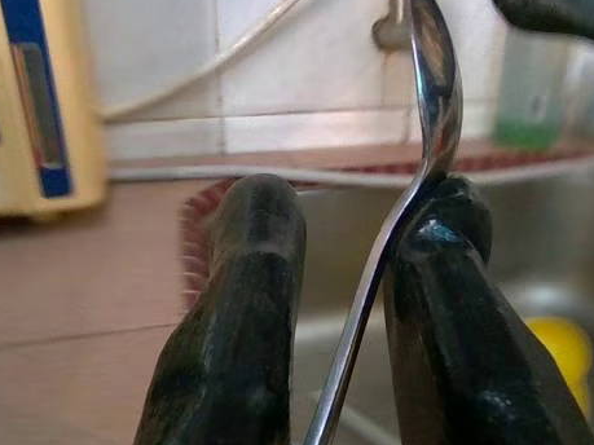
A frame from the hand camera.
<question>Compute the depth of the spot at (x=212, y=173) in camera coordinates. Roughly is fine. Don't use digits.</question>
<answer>Forty-two centimetres</answer>
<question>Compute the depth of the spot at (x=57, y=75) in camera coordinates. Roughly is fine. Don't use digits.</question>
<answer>Twenty-eight centimetres</answer>
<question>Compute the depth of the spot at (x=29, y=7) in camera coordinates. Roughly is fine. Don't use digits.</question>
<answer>Twenty-seven centimetres</answer>
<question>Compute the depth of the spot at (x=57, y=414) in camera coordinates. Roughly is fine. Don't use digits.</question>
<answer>Twenty centimetres</answer>
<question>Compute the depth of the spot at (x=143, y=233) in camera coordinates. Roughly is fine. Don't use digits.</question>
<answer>Thirty-three centimetres</answer>
